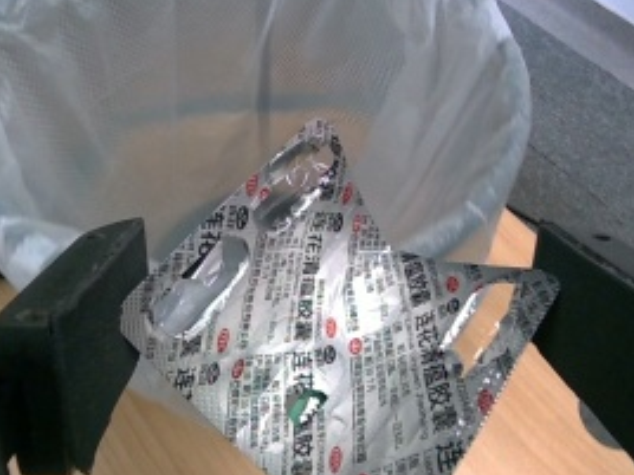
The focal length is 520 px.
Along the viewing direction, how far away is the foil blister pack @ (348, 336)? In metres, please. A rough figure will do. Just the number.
0.09

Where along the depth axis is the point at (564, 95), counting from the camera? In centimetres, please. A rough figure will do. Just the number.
140

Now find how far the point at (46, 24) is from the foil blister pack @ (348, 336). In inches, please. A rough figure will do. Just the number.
9

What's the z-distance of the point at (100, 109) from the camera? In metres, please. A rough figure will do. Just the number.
0.30

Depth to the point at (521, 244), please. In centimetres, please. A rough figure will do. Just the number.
48

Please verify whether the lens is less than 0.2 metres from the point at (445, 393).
Yes.

